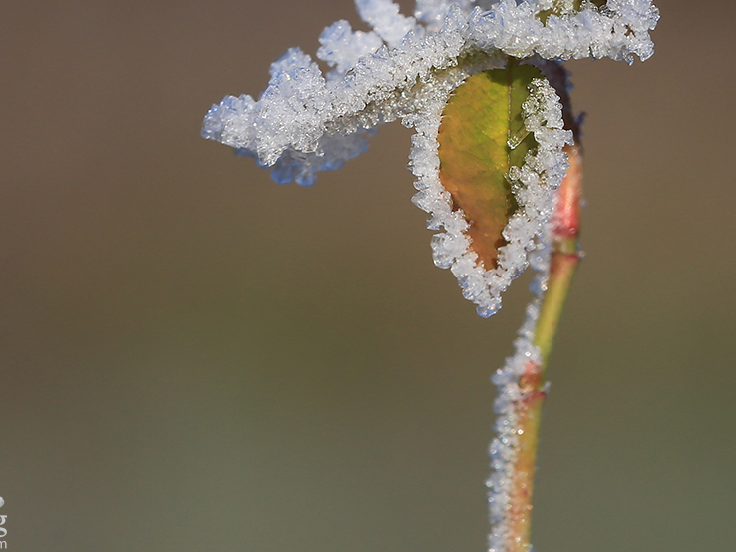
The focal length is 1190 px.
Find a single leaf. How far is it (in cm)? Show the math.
Location: (485, 153)
Opposite edges: (483, 265), (493, 71)
Size in pixels = √((493 - 483)² + (265 - 71)²) = 194 px
Actual size ≈ 1.1 cm
Depth = focal length × actual size / size in pixels = 1190 × 1.1 / 194 = 6.7 cm
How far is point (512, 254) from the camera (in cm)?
6.6
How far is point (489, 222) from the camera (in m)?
0.068
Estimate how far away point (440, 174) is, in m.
0.068
